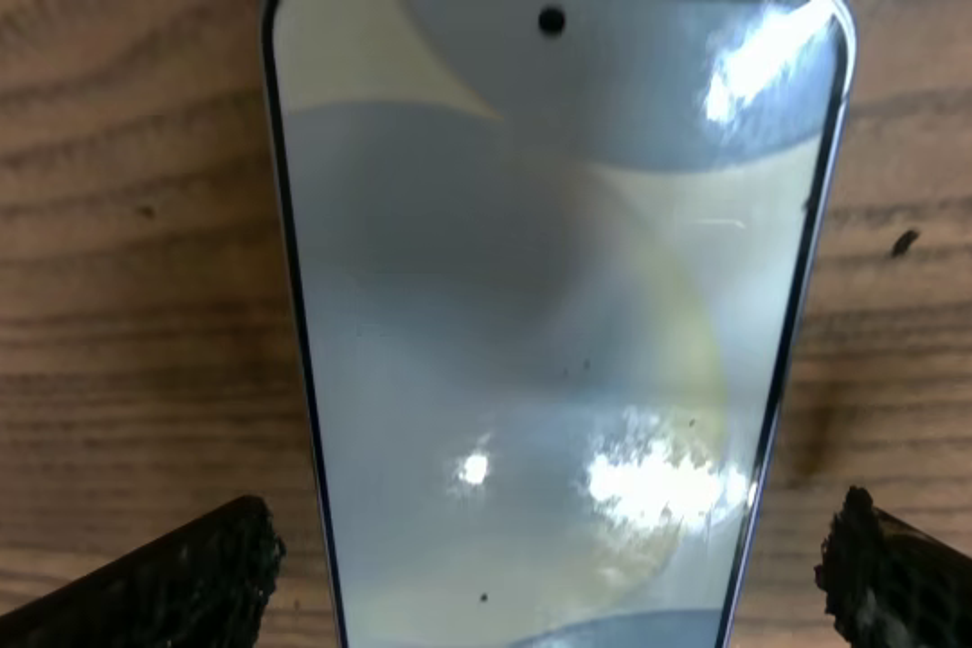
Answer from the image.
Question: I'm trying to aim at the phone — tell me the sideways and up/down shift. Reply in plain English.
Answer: You point straight at the phone after moving 0.002 m to the left and 0.034 m up.

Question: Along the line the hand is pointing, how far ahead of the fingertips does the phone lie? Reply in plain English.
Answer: Depth-wise, along the approach, the phone lies in front of the fingers by 0.006 m.

